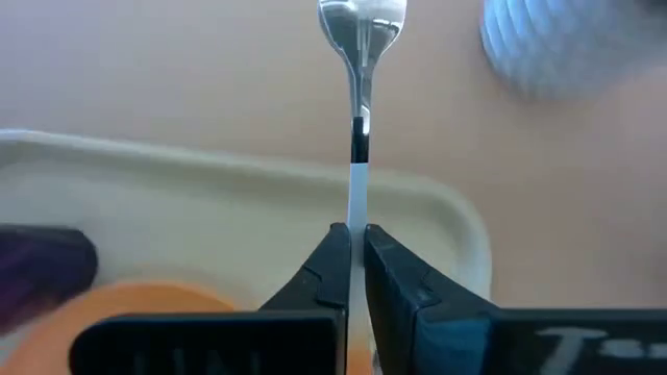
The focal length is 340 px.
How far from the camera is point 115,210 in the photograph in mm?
299

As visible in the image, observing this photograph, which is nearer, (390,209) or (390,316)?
(390,316)

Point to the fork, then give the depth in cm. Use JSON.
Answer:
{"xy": [360, 63], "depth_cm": 10.6}

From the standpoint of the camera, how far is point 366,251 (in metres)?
0.09

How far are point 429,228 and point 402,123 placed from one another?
114 millimetres

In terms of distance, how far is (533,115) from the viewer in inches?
14.87

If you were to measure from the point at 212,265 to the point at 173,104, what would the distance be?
152mm

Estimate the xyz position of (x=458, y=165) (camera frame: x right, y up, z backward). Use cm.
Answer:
(13.6, 2.5, -36.6)

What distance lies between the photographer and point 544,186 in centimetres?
37.7

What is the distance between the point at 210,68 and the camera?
313mm

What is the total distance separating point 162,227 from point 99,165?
3.02 inches

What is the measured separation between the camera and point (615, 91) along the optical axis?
389mm

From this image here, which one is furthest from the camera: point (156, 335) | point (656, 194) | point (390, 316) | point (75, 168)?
point (656, 194)

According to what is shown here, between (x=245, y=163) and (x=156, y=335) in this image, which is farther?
(x=245, y=163)

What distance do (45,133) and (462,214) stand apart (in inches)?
15.70

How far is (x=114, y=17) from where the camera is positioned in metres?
0.31

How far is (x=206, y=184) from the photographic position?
31.2 cm

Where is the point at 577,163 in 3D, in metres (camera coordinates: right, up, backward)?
(0.282, 0.029, -0.384)
